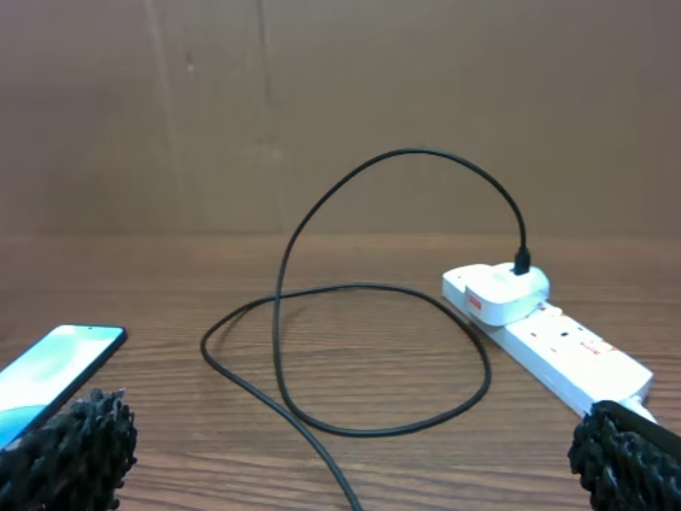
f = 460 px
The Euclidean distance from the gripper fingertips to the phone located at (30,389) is 38cm.
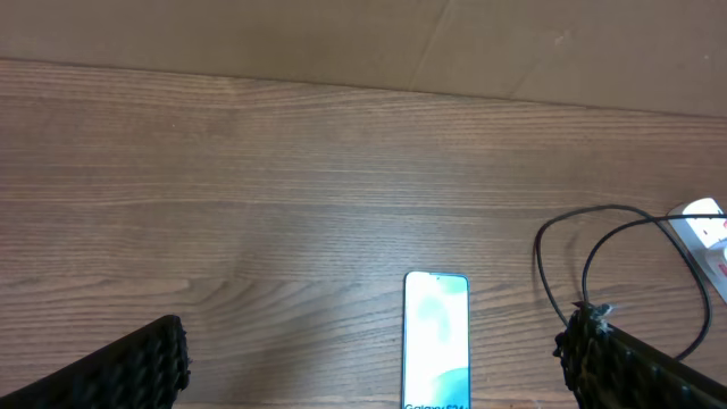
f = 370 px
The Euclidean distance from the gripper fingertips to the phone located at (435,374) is 35cm.
